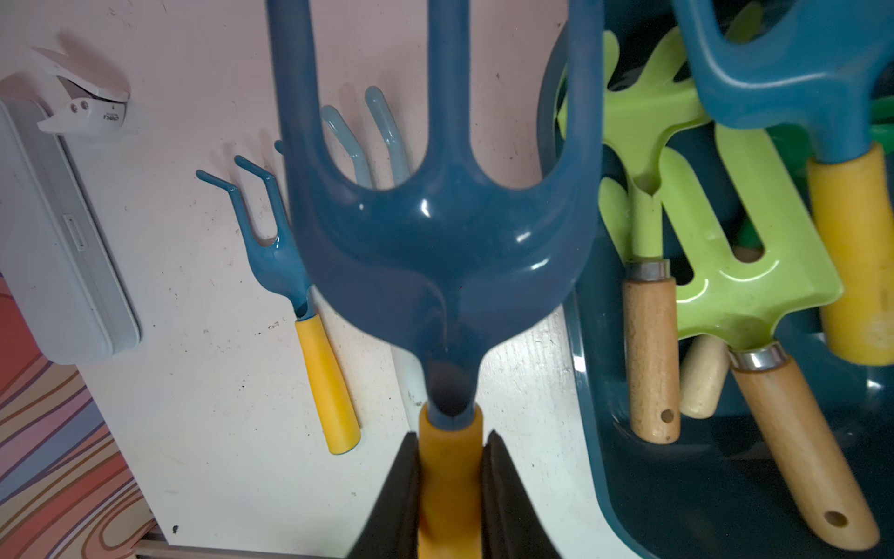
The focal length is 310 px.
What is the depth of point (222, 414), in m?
0.292
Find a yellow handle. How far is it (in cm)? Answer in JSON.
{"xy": [324, 373], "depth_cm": 22.9}
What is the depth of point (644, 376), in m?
0.160
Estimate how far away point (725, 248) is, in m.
0.136
